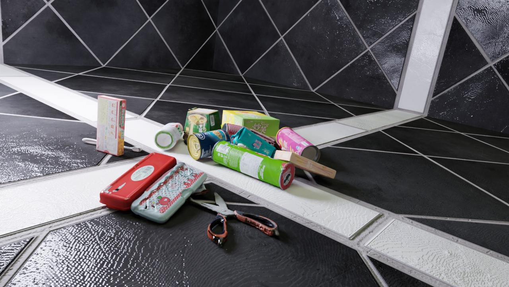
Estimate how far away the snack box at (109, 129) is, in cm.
100.7
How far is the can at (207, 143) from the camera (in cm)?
108.5
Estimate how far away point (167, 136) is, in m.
1.147
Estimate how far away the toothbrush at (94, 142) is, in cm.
107.2
